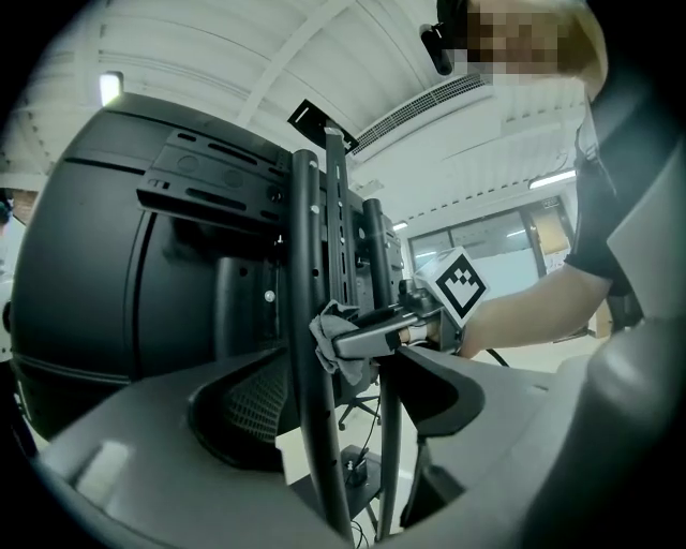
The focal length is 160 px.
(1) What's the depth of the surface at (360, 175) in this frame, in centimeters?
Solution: 167.8 centimeters
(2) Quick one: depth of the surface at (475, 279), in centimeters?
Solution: 14.8 centimeters
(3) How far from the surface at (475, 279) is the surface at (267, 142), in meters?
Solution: 0.568 meters
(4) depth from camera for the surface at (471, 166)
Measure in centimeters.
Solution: 179.2 centimeters
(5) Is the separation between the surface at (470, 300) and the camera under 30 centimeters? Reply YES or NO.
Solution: YES
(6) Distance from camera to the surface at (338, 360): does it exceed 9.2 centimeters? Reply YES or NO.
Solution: YES
